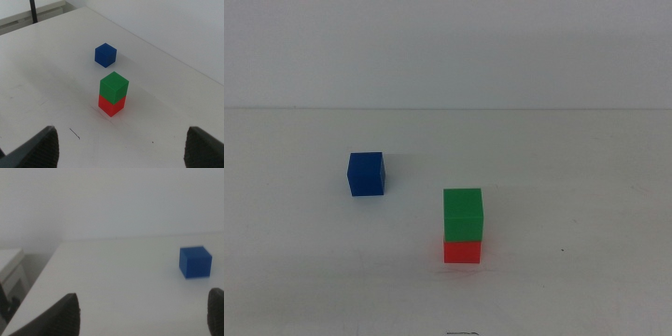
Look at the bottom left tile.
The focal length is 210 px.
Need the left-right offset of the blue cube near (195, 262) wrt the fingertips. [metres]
Right: 0.110 metres.
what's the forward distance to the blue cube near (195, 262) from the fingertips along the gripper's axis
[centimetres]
28.8 centimetres.
